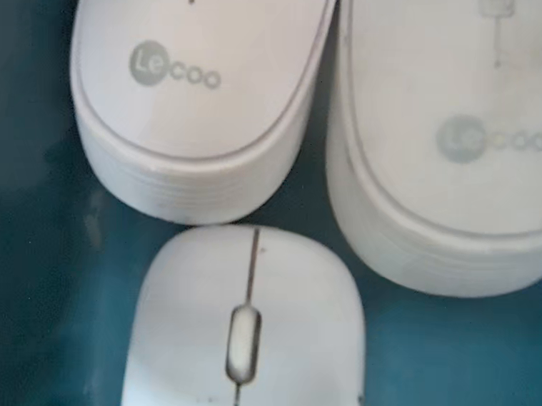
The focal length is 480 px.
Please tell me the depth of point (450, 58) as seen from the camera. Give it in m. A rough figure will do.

Roughly 0.10 m.

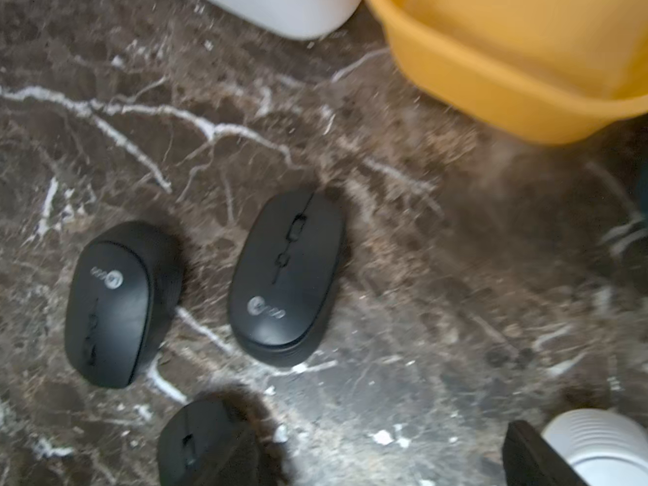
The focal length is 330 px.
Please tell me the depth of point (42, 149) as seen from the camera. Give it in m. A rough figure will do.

Roughly 0.28 m.

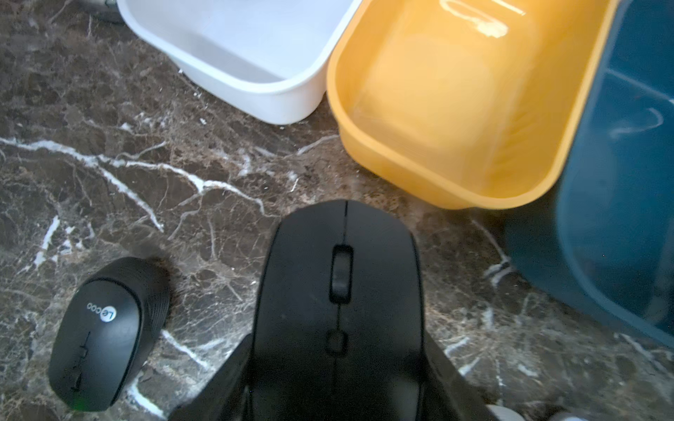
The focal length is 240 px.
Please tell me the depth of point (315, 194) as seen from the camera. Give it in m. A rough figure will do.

Roughly 0.21 m.

